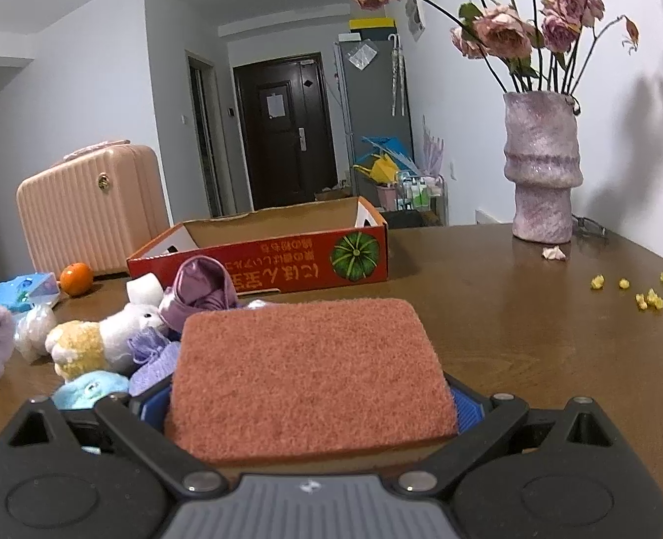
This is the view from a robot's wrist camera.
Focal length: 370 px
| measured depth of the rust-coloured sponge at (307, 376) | 112 millimetres. |
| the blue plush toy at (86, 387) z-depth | 212 millimetres. |
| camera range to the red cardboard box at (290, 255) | 419 millimetres. |
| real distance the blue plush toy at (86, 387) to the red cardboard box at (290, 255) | 264 millimetres. |
